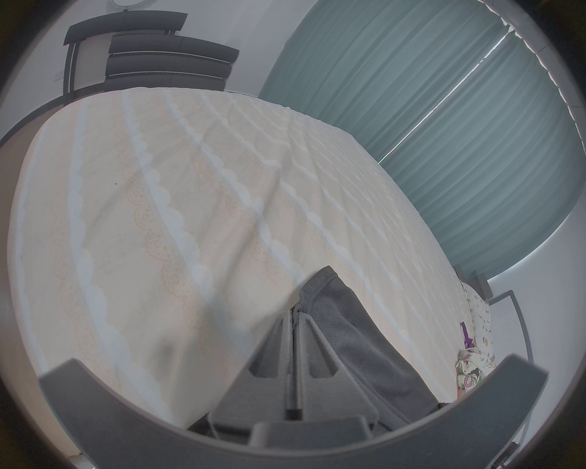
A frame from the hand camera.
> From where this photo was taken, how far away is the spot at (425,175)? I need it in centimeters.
104.7
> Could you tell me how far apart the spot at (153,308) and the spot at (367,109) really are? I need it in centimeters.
168.7
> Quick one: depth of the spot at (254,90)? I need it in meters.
1.485
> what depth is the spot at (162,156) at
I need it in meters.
0.132
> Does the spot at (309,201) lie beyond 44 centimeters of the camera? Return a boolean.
False
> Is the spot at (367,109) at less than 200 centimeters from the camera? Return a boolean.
True
